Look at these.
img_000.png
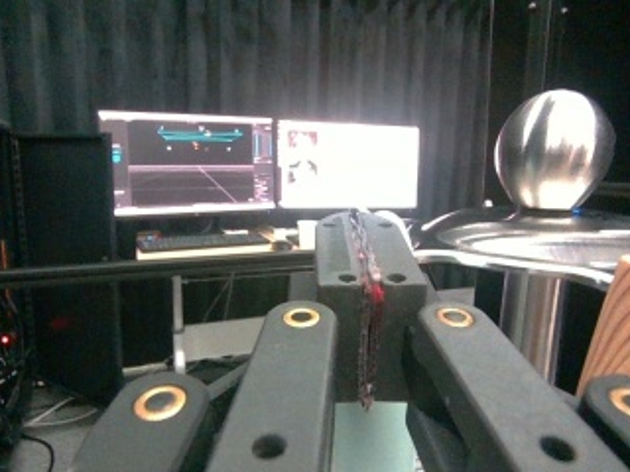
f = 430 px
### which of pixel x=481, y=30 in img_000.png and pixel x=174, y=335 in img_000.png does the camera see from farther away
Pixel x=481, y=30 in img_000.png.

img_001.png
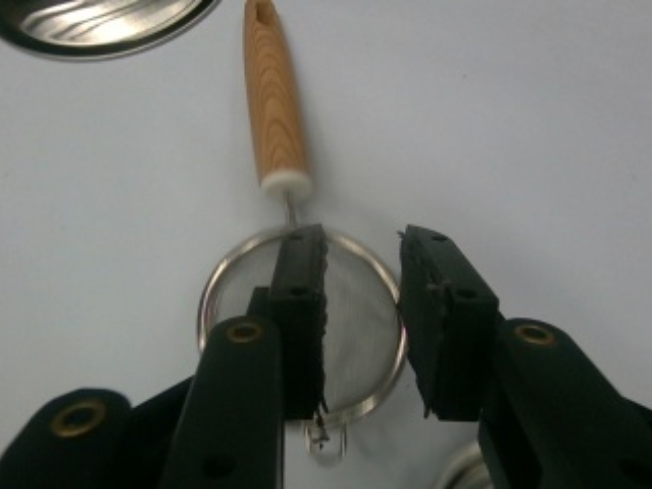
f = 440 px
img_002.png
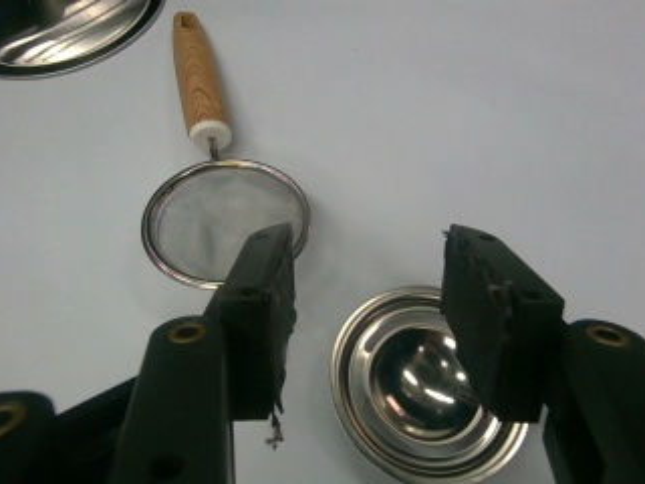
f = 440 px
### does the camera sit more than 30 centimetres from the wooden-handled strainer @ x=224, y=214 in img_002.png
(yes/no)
No.

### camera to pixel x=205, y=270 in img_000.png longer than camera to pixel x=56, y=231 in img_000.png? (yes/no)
No.

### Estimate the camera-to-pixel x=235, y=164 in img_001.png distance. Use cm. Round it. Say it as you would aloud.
Twenty centimetres.

